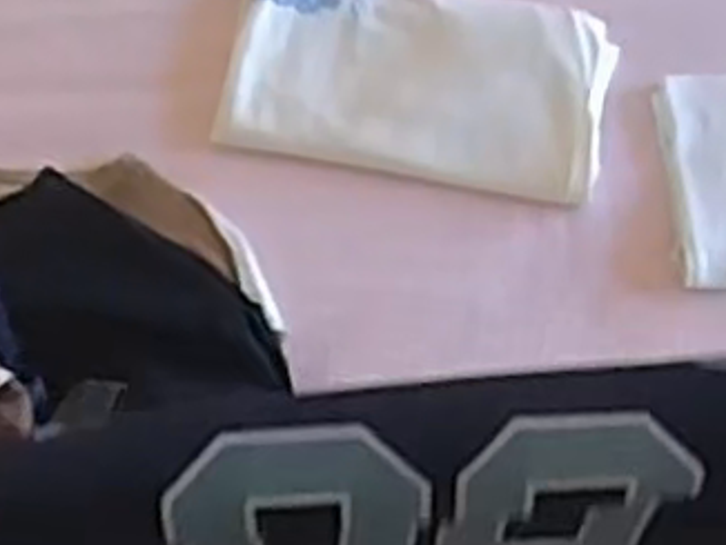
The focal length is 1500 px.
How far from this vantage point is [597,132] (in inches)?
39.03

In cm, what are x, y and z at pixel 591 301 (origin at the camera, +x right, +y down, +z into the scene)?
(14.5, 1.8, 95.1)

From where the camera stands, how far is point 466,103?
100.0cm

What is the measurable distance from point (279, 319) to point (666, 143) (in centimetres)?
28.6

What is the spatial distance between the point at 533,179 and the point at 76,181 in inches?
11.58

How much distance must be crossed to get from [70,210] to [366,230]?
187 millimetres

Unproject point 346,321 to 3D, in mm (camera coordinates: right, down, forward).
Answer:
(-10, 31, 951)

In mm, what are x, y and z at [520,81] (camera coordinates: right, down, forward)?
(105, -128, 997)

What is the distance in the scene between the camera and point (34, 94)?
1.081m

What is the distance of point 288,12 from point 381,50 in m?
0.068

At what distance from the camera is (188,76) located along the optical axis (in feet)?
3.358

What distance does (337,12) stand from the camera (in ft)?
3.354

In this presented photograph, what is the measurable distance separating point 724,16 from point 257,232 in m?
0.365

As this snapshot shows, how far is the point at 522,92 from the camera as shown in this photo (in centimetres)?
99.5

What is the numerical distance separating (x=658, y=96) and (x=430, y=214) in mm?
180

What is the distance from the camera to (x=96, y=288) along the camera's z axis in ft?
3.171

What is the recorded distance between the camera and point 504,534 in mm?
441

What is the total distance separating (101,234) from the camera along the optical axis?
37.98 inches
